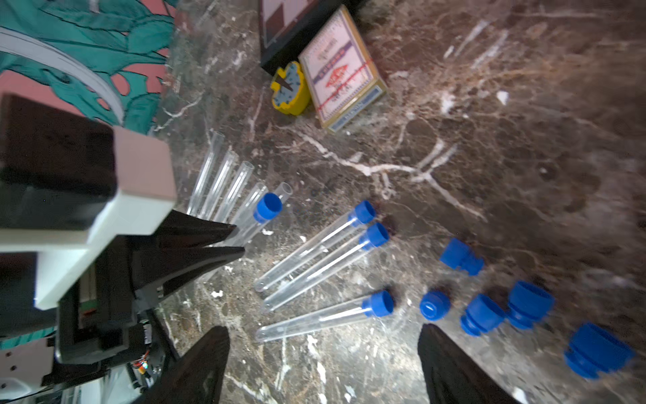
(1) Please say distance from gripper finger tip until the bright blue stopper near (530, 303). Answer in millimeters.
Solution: roughly 105 millimeters
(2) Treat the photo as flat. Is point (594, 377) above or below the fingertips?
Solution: below
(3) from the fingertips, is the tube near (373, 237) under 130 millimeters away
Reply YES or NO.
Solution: YES
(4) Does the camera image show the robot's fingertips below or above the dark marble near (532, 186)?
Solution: below
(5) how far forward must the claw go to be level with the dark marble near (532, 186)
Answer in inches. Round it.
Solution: roughly 2 inches
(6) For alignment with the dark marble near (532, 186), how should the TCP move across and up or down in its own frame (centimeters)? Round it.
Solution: right: 12 centimeters, up: 4 centimeters
